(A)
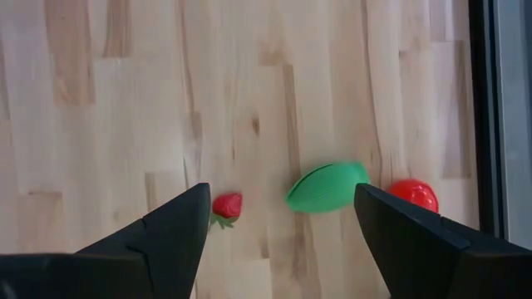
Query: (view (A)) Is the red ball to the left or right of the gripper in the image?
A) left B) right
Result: B) right
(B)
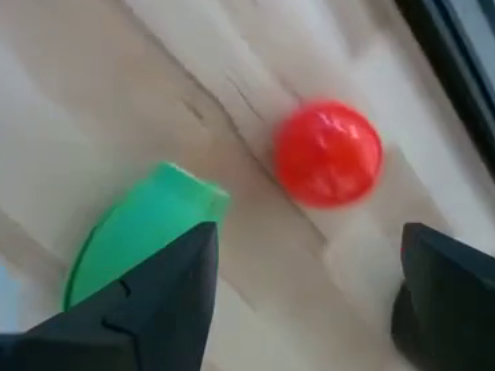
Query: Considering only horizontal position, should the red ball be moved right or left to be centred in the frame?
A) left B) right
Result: A) left
